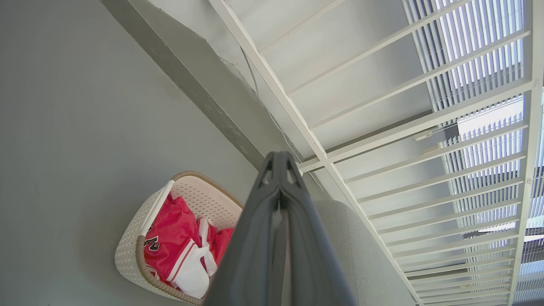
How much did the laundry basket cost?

The photo doesn't show what the basket cost, so I can't tell.

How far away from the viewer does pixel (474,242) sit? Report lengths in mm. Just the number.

1212

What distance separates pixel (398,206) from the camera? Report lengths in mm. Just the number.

1261

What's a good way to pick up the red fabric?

Pinch a loose fold and lift gently.

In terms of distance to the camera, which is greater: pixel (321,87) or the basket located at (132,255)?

pixel (321,87)

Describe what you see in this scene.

A gripper points toward a grey floor, where a light-coloured woven-look basket holds red and white fabric. White railings run along the right side, with slatted panels and bright light beyond them. The whole view is tilted.

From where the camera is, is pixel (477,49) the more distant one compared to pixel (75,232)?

yes

